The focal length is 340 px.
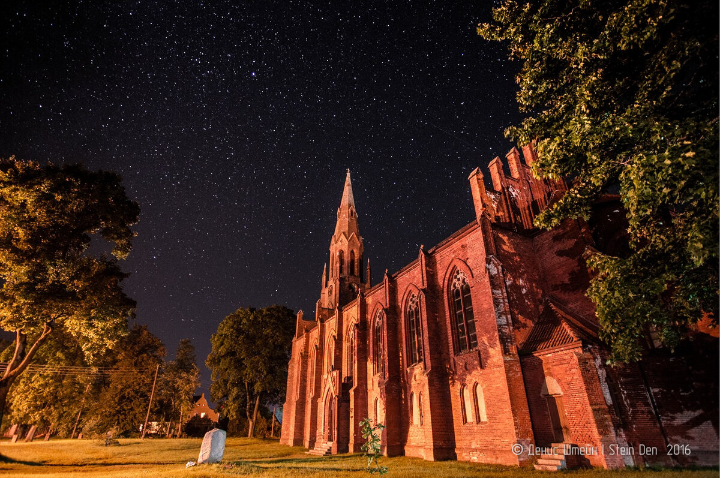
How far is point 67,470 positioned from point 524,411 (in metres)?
18.8

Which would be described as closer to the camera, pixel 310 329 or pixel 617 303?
pixel 617 303

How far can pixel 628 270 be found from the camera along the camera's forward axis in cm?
858

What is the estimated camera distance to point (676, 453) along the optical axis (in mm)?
11250

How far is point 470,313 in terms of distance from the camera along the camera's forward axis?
713 inches

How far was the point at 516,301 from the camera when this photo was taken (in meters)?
16.6

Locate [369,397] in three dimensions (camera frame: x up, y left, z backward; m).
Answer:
(-11.02, -0.64, -23.86)

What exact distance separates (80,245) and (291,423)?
2451 cm

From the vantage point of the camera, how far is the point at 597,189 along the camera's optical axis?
9.38m

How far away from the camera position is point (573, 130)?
26.0 feet

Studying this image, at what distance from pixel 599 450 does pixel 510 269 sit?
797 cm

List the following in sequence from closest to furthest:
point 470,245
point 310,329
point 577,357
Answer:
point 577,357, point 470,245, point 310,329

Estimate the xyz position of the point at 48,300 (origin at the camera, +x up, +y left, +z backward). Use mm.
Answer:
(-2515, 12686, -14016)

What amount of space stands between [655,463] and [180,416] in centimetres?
4496

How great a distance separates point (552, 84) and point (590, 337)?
32.3ft

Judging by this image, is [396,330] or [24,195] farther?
[396,330]

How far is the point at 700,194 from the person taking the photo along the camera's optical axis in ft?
21.6

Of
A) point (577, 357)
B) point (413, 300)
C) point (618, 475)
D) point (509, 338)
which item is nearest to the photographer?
point (618, 475)

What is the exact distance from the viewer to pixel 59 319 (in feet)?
51.4

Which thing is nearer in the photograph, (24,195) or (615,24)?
(615,24)

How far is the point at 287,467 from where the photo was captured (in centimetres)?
1498

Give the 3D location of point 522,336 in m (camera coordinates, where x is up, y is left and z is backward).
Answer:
(-4.50, -7.54, -15.94)

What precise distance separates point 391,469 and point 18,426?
43.7 metres
